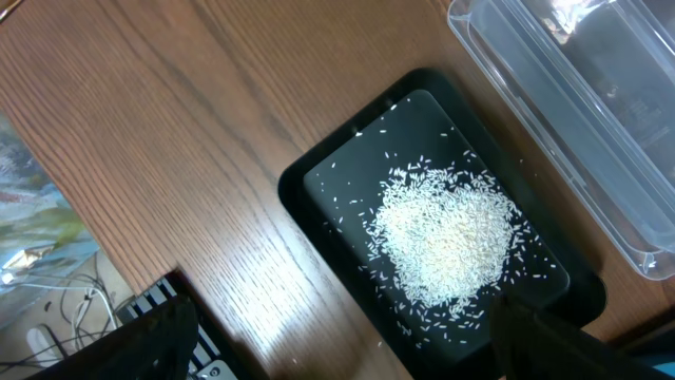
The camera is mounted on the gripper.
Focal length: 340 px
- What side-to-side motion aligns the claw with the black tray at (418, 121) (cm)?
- Right 7.8 cm.
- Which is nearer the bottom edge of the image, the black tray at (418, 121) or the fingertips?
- The fingertips.
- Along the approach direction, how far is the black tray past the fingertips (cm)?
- Around 26.7 cm.
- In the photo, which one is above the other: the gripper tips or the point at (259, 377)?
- The gripper tips.
